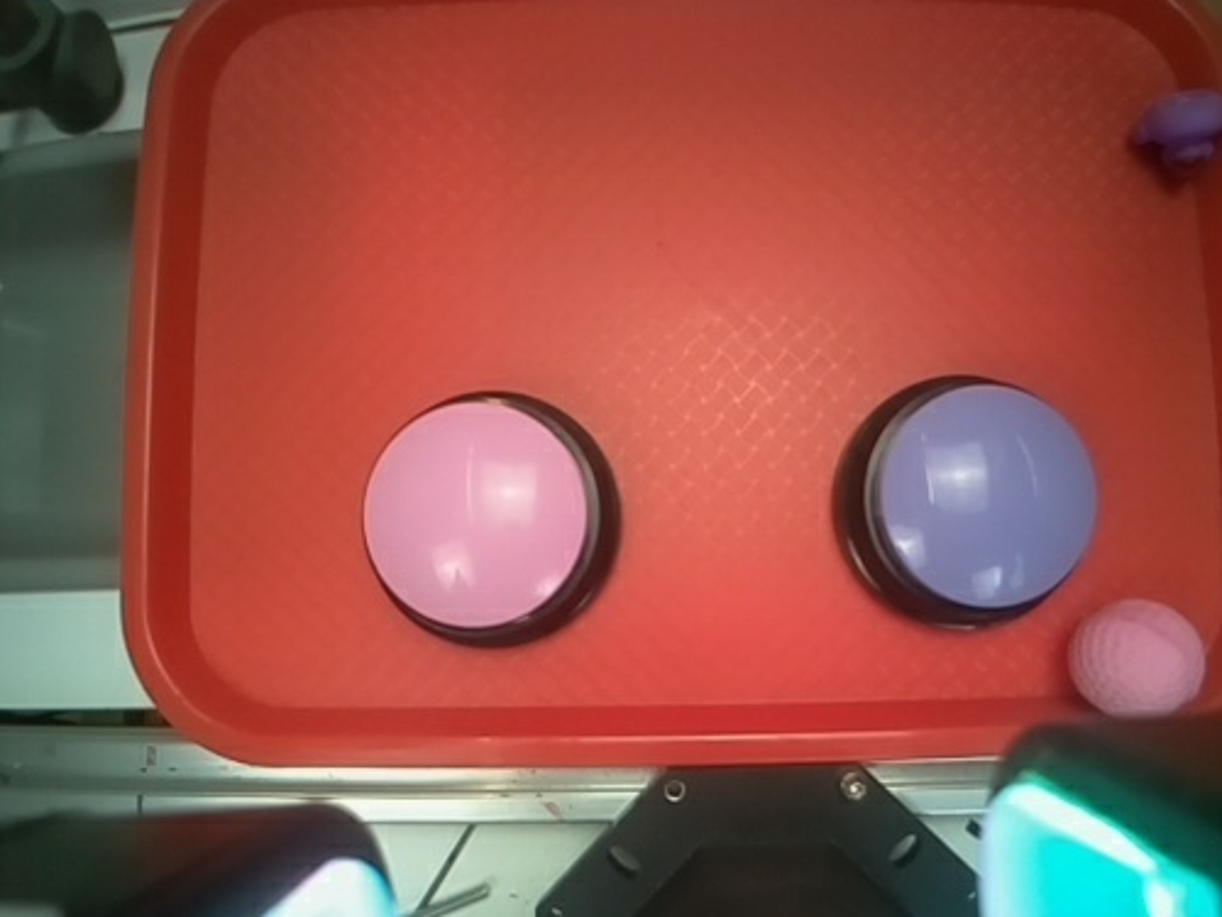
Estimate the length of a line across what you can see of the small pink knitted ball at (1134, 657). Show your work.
Physical size ≈ 4.2 cm
Endpoints: (1069, 657), (1203, 657)
Apparent size = 1203 − 1069 = 134 px
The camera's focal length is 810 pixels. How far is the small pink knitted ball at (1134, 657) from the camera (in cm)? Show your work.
Depth = focal length × physical size ÷ apparent size = 810 × 4.2 ÷ 134 = 25.4 cm
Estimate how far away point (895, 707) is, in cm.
28.4
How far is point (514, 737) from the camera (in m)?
0.276
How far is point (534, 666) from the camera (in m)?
0.287
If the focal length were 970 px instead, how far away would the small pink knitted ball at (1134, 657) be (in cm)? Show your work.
Depth = focal length × physical size ÷ apparent size = 970 × 4.2 ÷ 134 = 30.4 cm
